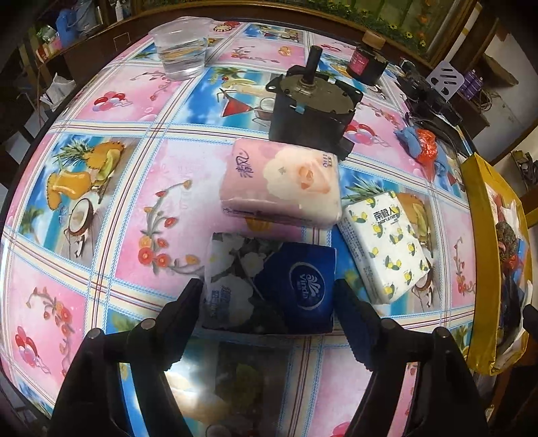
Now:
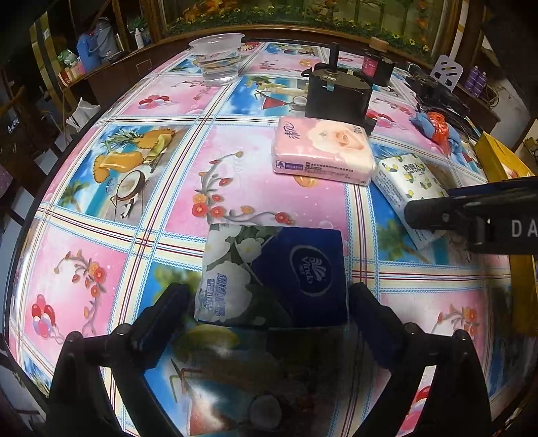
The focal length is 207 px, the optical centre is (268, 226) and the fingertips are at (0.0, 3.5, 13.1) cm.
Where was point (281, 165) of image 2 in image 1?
[228, 210]
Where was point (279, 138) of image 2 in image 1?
[229, 176]
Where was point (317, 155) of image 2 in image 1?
[271, 201]
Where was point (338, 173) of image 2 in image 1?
[295, 220]
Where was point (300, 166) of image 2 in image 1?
[250, 213]
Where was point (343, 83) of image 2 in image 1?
[317, 104]
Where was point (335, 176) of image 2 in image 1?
[292, 222]
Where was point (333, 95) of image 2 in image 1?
[303, 118]
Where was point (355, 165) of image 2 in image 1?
[315, 215]
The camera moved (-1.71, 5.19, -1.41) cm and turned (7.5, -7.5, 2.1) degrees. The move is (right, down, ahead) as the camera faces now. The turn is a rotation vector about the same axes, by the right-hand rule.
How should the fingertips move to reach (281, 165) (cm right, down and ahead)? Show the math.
Same point in image 1: (228, 210)
Lens distortion: small
Corrected for the turn = (228, 210) rotated by (-7.5, 7.5, -2.1) degrees = (256, 238)
Shift in y = 238 - 165 = 73 px
Pixels from centre = 238 - 226 = 12 px
Depth = (focal length × move down - pixels from centre × move ahead) / shift = (207 × 5.19 - 12 × (-1.41)) / 73 = (1074.33 - (-16.92)) / 73 = 1091.25 / 73 = 14.9 cm
Right of the camera = (x - centre x) × depth / focal length = (281 - 268) × 14.9 / 207 = 0.9 cm
Down from the camera = (y - centre y) × depth / focal length = (165 - 226) × 14.9 / 207 = -4.4 cm
Offset = (right, down, depth) - fingertips = (0.9, -4.4, 14.9) - (0.0, 3.5, 13.1) = (0.9, -7.9, 1.8) cm
Between the fingers? no
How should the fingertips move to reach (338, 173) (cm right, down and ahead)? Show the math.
Same point in image 1: (295, 220)
Lens distortion: small
Corrected for the turn = (295, 220) rotated by (-7.5, 7.5, -2.1) degrees = (324, 246)
Shift in y = 246 - 173 = 73 px
Pixels from centre = 246 - 226 = 20 px
Depth = (focal length × move down - pixels from centre × move ahead) / shift = (207 × 5.19 - 20 × (-1.41)) / 73 = (1074.33 - (-28.2)) / 73 = 1102.53 / 73 = 15.1 cm
Right of the camera ≈ 5.5 cm
Down from the camera ≈ -4.1 cm
Offset = (right, down, depth) - fingertips = (5.5, -4.1, 15.1) - (0.0, 3.5, 13.1) = (5.5, -7.6, 2.0) cm
Between the fingers? no
